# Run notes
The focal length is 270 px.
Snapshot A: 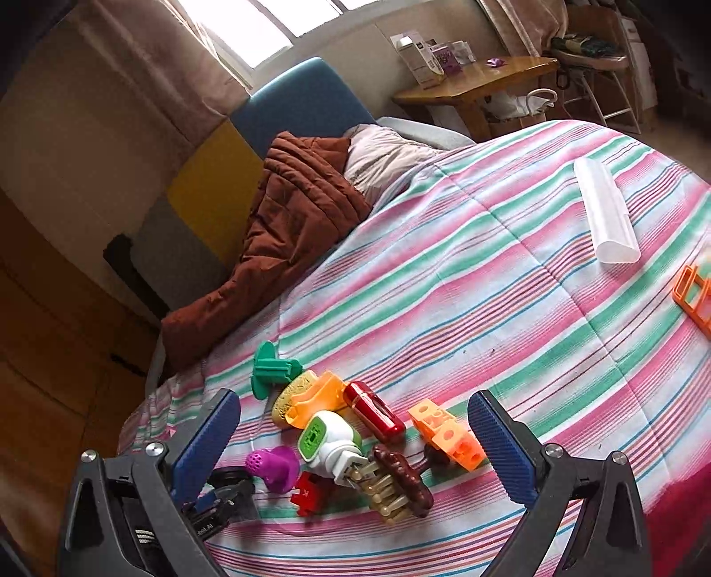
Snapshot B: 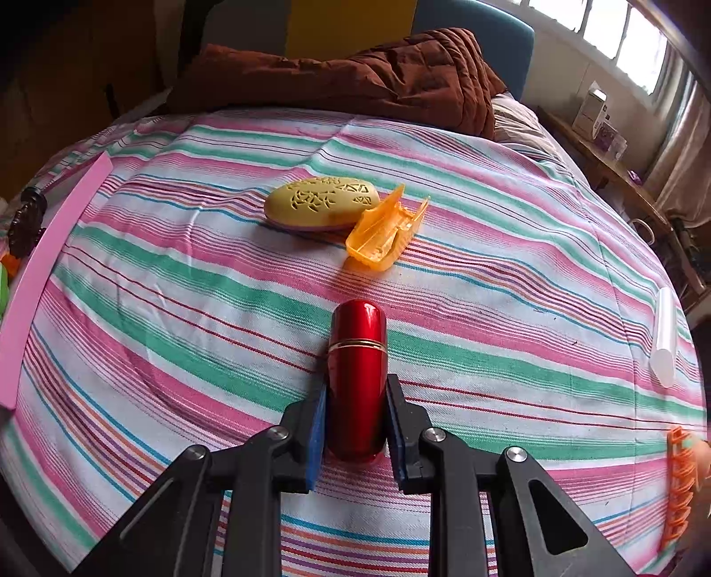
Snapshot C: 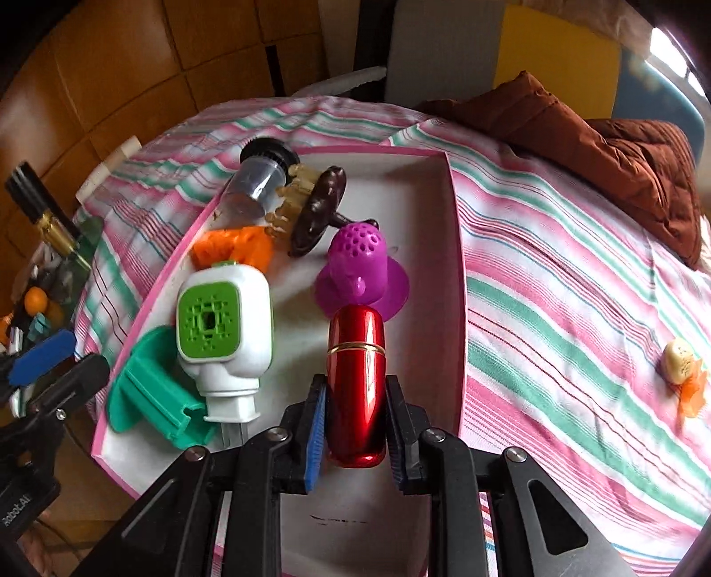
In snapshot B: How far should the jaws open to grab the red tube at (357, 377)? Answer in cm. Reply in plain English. 2.3 cm, roughly.
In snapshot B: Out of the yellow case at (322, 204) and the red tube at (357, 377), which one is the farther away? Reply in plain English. The yellow case lies farther out.
